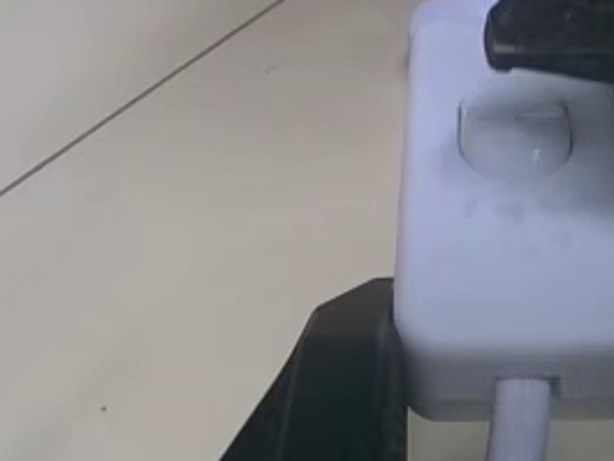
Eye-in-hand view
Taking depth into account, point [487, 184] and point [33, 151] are 21.9 cm apart.
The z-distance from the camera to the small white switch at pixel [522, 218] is 8.6 cm.
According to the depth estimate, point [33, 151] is 28.4 cm from the camera.
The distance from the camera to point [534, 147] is 8.9 cm.
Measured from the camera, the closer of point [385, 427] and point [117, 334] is point [385, 427].
